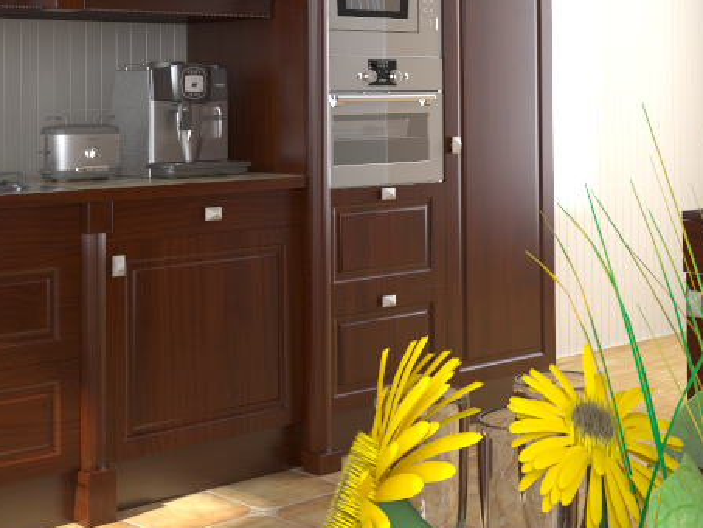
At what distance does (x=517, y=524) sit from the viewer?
0.57m

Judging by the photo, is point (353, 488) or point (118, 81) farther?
point (118, 81)

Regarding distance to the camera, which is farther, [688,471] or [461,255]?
[461,255]

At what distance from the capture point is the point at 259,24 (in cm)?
394

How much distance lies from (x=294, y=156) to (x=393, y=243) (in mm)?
431

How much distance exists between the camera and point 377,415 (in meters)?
0.35

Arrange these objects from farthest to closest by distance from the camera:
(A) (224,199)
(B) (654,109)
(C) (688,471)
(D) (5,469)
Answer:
(B) (654,109)
(A) (224,199)
(D) (5,469)
(C) (688,471)

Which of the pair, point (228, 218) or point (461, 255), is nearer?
point (228, 218)

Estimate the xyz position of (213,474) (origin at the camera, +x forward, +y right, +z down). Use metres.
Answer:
(3.77, -0.36, 0.54)

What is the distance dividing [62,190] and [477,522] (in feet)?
4.19

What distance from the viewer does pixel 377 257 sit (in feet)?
13.3

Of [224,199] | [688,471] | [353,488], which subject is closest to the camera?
[688,471]

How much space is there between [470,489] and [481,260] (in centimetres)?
88

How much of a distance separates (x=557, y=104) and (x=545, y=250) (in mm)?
1042

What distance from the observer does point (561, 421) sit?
42 cm

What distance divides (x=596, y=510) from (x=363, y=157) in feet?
11.8

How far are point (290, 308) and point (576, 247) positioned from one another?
198 cm

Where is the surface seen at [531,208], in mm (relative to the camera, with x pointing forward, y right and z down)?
(4466, 586, -177)

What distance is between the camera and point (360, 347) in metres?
4.04

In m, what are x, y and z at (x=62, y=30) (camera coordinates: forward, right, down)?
(3.96, -0.83, -0.67)

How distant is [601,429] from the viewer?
0.42 m

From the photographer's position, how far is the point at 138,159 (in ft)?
12.5

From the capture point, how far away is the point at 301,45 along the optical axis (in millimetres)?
3802
